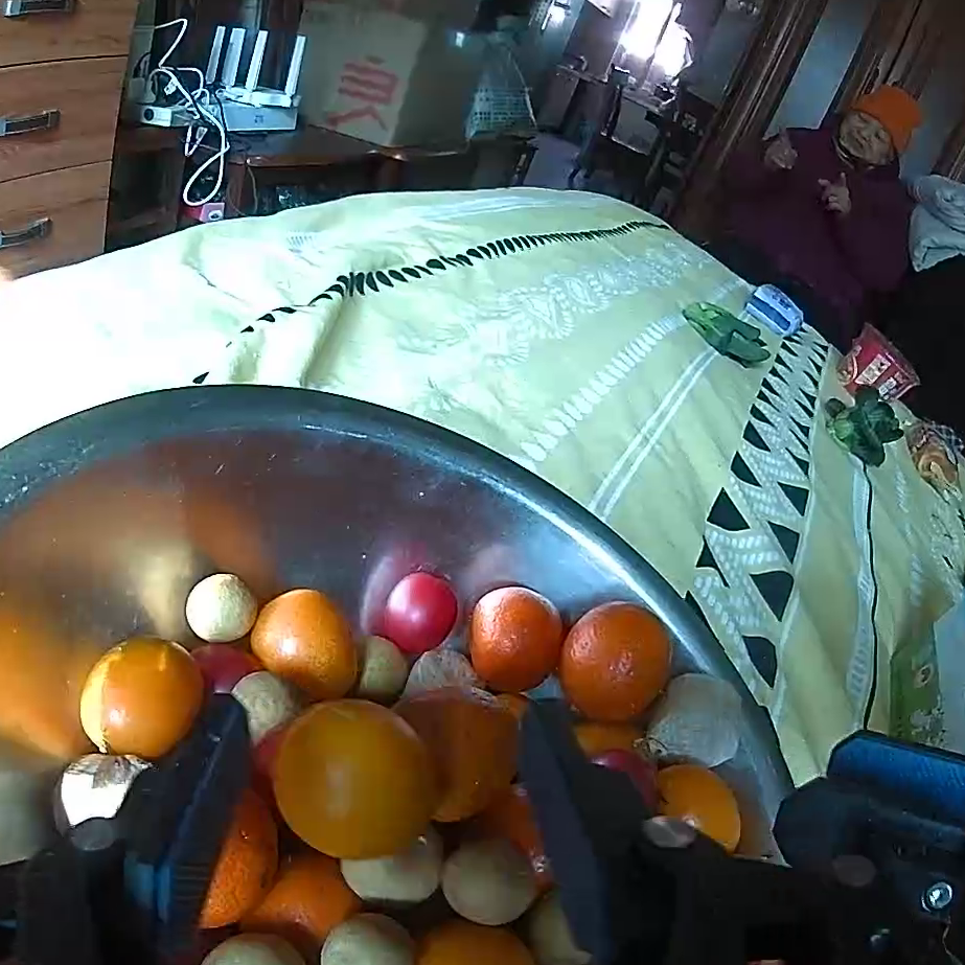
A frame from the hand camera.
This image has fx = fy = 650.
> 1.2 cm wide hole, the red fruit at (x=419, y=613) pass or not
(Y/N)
N
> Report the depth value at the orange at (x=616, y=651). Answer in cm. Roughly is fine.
21 cm
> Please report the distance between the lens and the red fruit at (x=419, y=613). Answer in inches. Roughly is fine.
9 in
